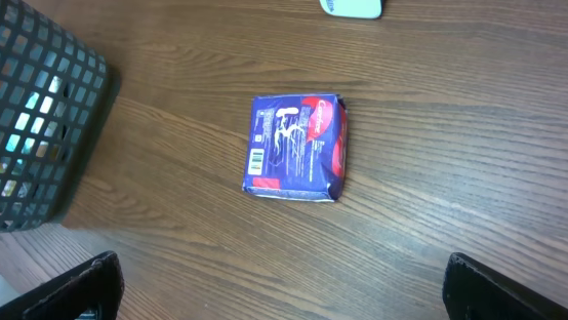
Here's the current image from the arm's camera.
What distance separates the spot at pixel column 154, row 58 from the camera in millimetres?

Looks like 634 mm.

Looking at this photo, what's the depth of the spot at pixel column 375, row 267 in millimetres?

About 393 mm from the camera.

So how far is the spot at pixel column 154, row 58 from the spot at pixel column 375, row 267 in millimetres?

Roughly 538 mm.

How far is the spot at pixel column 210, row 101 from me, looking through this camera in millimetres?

About 551 mm.

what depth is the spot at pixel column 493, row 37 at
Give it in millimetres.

It's 391 mm away.

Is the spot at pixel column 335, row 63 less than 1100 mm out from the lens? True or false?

True.

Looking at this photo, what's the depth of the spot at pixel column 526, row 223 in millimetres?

I'd estimate 342 mm.

